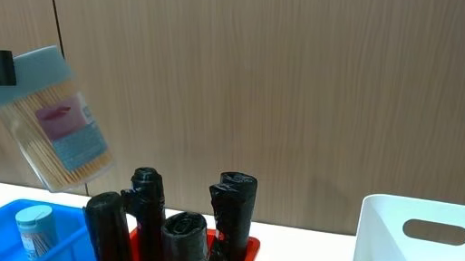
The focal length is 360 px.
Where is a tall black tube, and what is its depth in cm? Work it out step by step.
Position in the image: (104, 212)
Edges: (96, 257), (130, 252)
Apparent size = √((130 − 96)² + (257 − 252)²) = 34 px
Actual size ≈ 3.5 cm
Depth = focal length × actual size / apparent size = 360 × 3.5 / 34 = 37.1 cm
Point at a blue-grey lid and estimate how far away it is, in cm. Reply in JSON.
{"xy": [42, 68], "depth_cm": 19.8}
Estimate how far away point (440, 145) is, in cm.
51.0
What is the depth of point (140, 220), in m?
0.462
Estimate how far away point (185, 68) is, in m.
0.596
